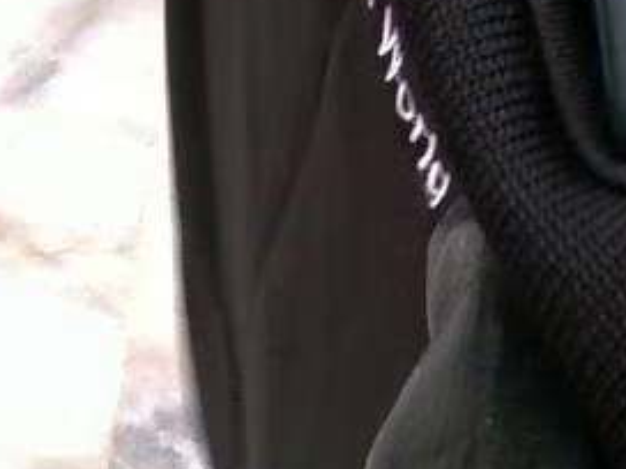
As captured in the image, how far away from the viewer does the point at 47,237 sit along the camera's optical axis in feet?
3.214

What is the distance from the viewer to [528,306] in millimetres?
60

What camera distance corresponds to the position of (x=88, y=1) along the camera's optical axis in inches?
47.18

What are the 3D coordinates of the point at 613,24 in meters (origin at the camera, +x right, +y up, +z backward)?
(0.021, 0.015, -0.064)

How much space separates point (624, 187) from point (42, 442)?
0.843 m

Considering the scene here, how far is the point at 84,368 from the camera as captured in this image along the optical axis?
0.891 m

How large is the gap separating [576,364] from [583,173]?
0.014m

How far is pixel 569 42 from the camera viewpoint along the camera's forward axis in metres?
0.067

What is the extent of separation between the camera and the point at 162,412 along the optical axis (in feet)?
2.832

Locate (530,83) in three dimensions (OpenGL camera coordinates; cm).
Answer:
(1.5, 1.1, -6.5)

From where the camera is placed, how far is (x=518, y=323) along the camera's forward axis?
2.42 inches

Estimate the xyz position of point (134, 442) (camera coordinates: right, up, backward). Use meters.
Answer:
(-0.152, -0.182, -0.846)

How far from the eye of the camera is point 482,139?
0.064m

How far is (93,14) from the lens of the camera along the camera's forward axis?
46.47 inches
